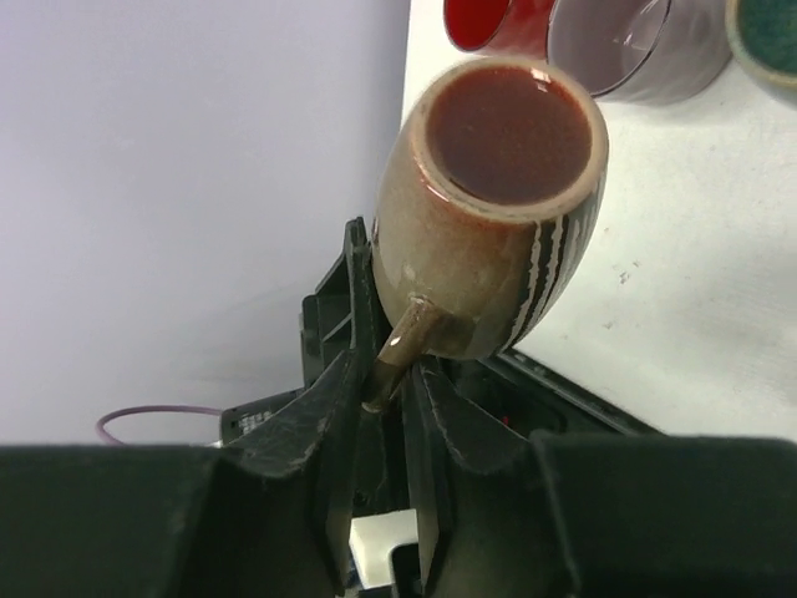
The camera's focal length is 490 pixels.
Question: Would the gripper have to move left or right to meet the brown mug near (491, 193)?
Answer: right

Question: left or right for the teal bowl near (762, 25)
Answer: right

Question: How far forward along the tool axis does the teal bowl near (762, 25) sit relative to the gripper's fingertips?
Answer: about 18.4 centimetres

